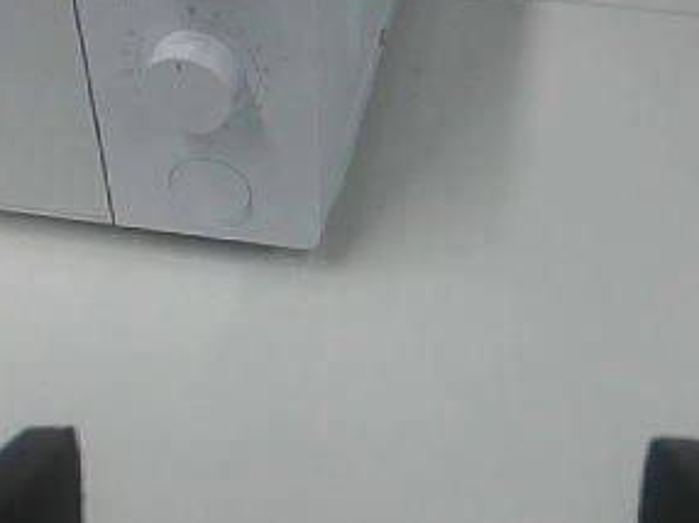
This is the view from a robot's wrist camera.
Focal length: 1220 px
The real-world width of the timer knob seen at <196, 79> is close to 25 mm.
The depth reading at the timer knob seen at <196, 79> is 296 mm.
